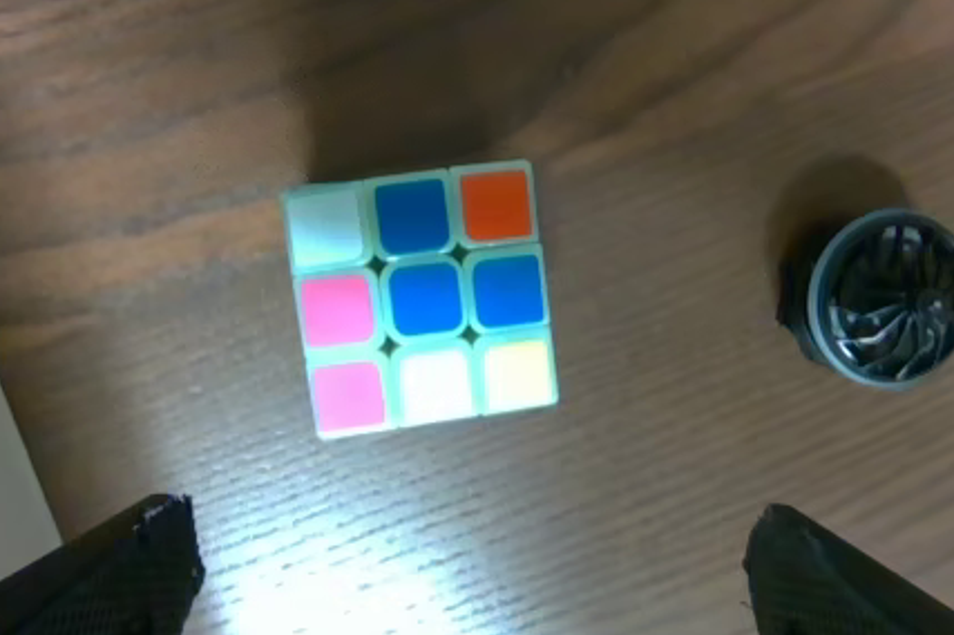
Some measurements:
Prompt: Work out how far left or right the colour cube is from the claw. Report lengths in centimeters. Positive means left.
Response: 1.1

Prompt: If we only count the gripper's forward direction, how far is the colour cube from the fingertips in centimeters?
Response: 7.7

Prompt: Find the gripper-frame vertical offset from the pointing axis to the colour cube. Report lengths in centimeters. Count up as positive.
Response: 1.5

